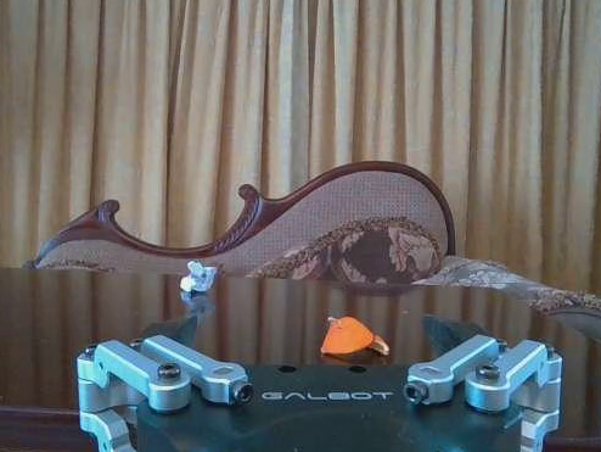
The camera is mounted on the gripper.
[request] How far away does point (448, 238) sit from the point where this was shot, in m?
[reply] It's roughly 1.86 metres from the lens.
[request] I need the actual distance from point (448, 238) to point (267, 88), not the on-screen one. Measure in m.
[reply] Approximately 1.17 metres.
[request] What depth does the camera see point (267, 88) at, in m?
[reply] I'd say 2.38 metres.
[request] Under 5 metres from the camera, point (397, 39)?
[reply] Yes
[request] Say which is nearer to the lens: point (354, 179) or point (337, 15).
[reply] Point (354, 179), I think.
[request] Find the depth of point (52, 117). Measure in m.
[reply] It's roughly 2.39 metres from the lens.
